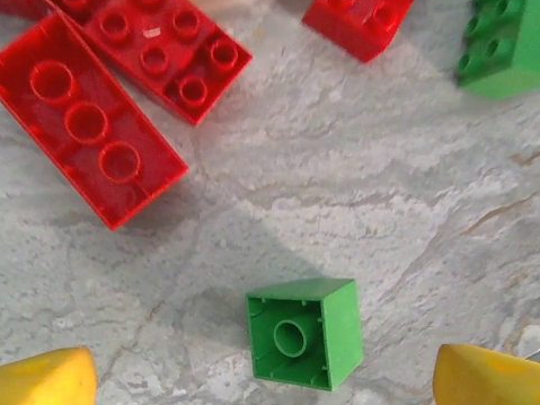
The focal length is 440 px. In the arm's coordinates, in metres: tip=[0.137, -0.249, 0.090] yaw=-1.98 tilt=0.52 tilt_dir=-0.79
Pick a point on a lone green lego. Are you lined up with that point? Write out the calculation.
Lone green lego: at (303, 332)
Going straight down, the gripper lands at: (221, 303)
Gap right in the image ≈ 0.026 m
Gap up in the image ≈ -0.006 m
Image right, in the arm's axes = (cos(yaw), sin(yaw)) = (cos(-1.98), sin(-1.98)) = (-0.398, -0.917)
Image up, in the arm's axes = (-sin(yaw), cos(yaw)) = (0.917, -0.398)
Move = gap right × image right + gap up × image up = 0.026 × (-0.398, -0.917) + (-0.006) × (0.917, -0.398) = (-0.016, -0.021) m
New position = tip + move = (0.137, -0.249) + (-0.016, -0.021) = (0.121, -0.270) m
Distance to move = √((-0.016)² + (-0.021)²) = 0.026 m
Lined up (within 0.02 m)? 0.026 ≥ 0.02, so no
